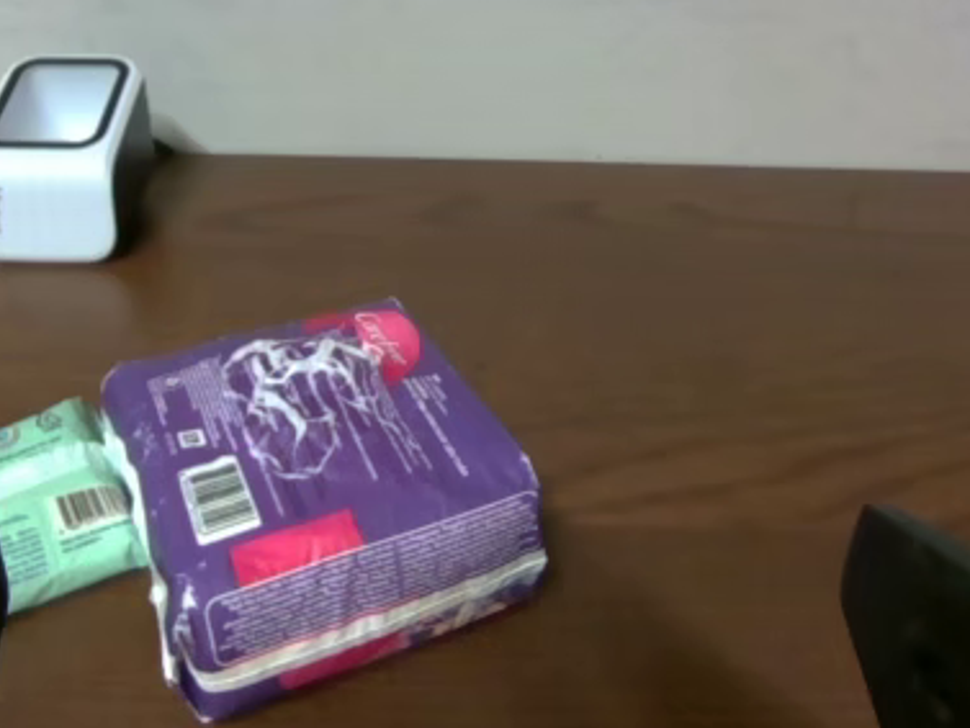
Seen from the camera, does reaching the purple pack from its left put the hand between the green packet seen at (34, 472) and the purple pack?
Yes.
Which way does the purple pack slide in the picture if it's pulled toward the green packet seen at (34, 472), right or left?
Left.
